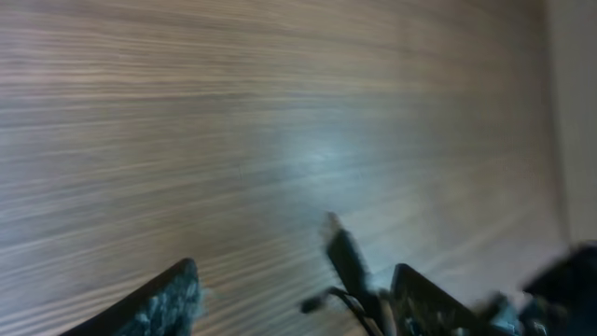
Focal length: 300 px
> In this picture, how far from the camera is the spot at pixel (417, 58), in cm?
I'd estimate 39.5 centimetres.
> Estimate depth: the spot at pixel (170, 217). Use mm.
The spot at pixel (170, 217) sits about 215 millimetres away.
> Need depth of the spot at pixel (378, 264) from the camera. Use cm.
Somewhere near 33.9 centimetres.
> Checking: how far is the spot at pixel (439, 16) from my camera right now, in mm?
429 millimetres from the camera.
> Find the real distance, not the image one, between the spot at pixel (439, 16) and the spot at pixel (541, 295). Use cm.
Roughly 37.9 centimetres in a straight line.
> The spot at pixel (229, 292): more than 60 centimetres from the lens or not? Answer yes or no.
No.
